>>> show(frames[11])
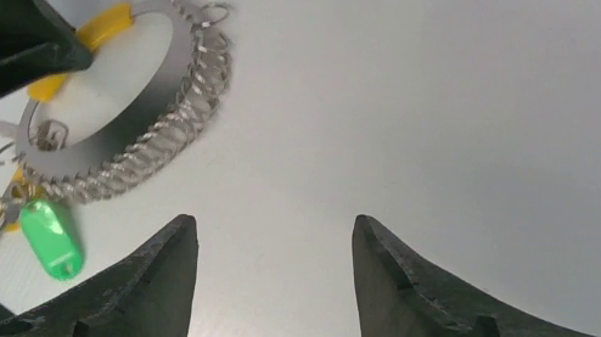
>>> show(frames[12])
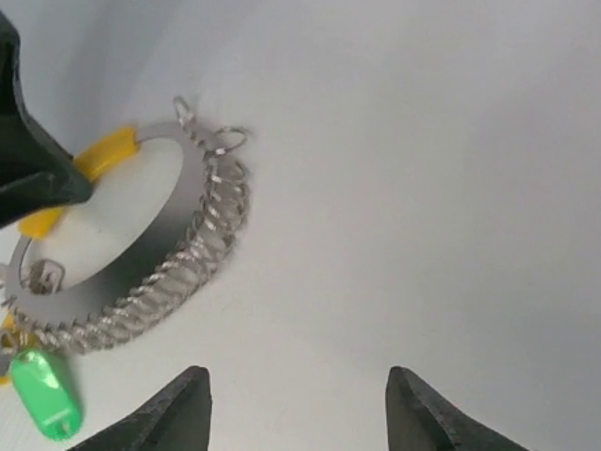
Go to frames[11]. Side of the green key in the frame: left.
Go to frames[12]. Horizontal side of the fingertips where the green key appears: left
